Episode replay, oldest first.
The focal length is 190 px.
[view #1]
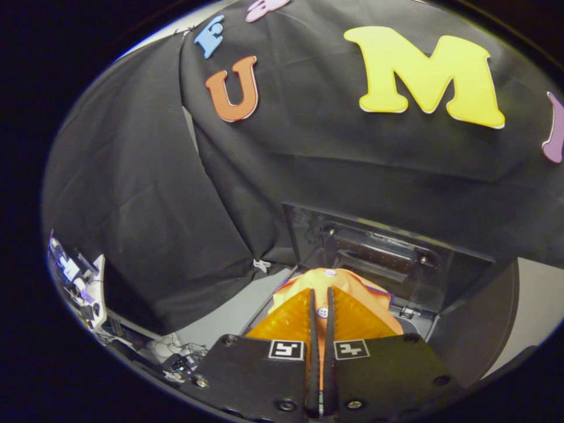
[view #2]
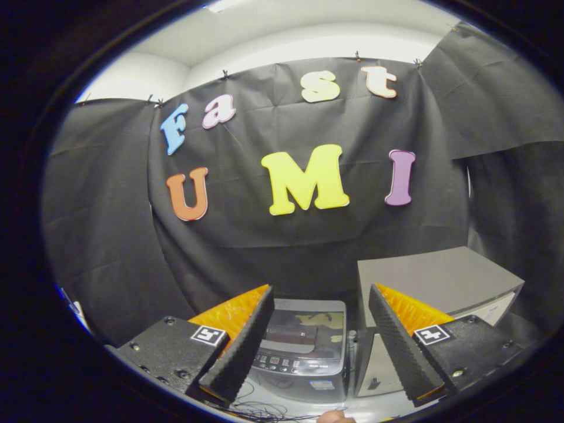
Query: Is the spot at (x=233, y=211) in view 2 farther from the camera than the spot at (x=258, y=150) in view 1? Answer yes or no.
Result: no
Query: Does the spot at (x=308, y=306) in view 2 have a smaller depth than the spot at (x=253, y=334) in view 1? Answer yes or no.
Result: no
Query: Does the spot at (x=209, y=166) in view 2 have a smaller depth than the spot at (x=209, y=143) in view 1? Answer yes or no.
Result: yes
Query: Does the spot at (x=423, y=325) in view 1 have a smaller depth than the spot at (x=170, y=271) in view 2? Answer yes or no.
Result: yes
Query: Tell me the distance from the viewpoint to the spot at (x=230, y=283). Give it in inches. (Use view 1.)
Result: 49.9 in
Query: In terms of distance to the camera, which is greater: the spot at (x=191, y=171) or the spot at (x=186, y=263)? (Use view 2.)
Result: the spot at (x=186, y=263)
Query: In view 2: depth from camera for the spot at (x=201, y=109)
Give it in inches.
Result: 16.1 in
